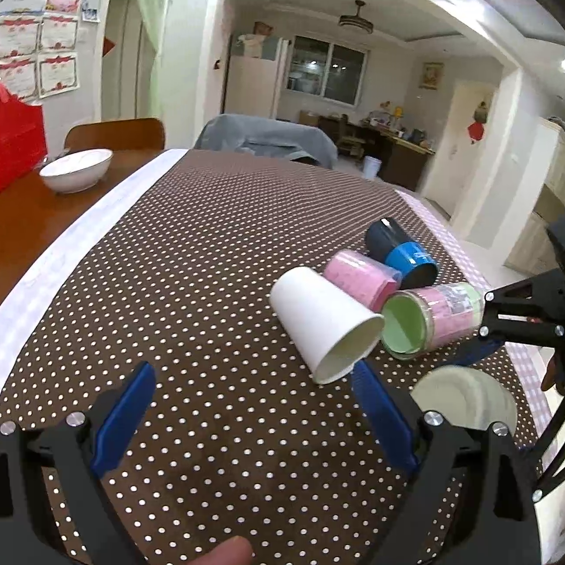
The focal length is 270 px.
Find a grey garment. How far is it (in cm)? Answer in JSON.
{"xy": [227, 132], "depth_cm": 82.8}
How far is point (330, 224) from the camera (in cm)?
42.6
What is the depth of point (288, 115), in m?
4.12
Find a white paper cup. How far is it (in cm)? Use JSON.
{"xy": [333, 331], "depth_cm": 17.7}
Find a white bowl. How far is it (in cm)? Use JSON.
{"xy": [74, 172], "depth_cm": 38.4}
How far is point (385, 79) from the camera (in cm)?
332.2
